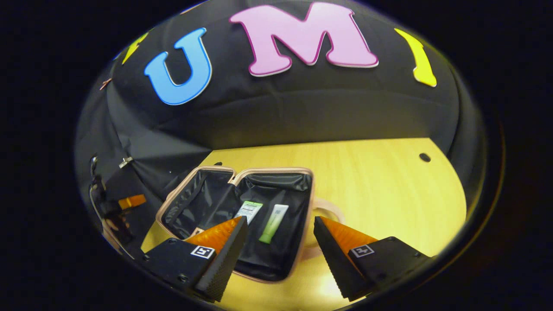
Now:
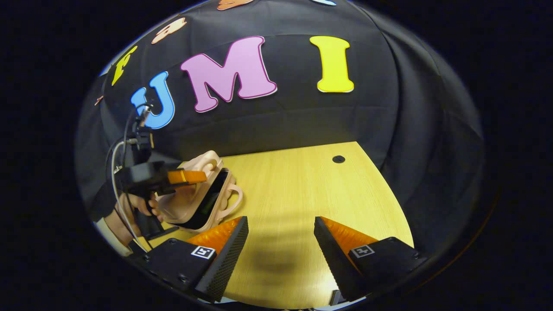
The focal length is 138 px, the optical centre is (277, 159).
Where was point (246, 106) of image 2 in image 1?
[334, 76]
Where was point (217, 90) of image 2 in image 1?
[292, 47]
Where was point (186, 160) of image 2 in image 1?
[220, 149]
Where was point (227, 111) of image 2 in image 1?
[303, 79]
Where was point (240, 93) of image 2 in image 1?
[330, 56]
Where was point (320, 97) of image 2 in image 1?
[414, 85]
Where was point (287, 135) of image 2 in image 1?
[375, 124]
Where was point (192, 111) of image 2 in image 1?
[243, 76]
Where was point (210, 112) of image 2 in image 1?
[275, 78]
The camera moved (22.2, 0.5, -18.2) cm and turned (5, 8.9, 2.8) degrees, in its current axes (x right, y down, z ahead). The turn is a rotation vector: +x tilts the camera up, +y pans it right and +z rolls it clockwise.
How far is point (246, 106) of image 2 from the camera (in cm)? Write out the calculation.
Same point in image 1: (334, 76)
Lens distortion: too large to triangulate
Depth ≈ 50.8 cm
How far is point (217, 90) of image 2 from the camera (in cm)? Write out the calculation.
Same point in image 1: (292, 47)
Lens distortion: too large to triangulate
Depth ≈ 44.6 cm
